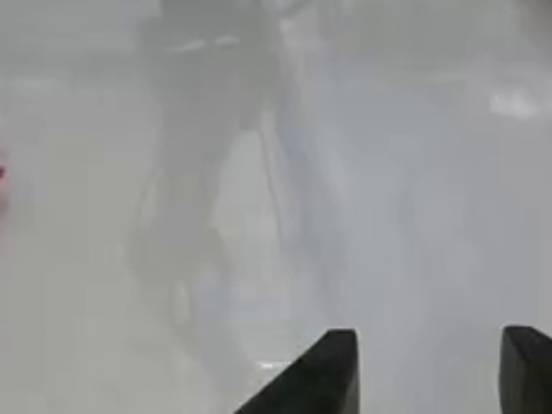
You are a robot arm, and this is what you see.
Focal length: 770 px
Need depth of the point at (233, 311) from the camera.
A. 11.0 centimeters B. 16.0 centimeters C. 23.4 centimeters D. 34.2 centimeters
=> C. 23.4 centimeters
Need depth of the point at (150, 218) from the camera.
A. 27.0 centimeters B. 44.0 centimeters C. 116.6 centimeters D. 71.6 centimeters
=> A. 27.0 centimeters
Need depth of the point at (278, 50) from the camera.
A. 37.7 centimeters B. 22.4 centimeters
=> A. 37.7 centimeters
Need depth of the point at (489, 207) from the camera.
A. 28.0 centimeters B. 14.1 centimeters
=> A. 28.0 centimeters
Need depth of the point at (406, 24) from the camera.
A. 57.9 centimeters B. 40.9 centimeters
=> B. 40.9 centimeters
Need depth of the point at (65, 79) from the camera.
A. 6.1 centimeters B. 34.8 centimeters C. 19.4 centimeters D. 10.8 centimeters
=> B. 34.8 centimeters
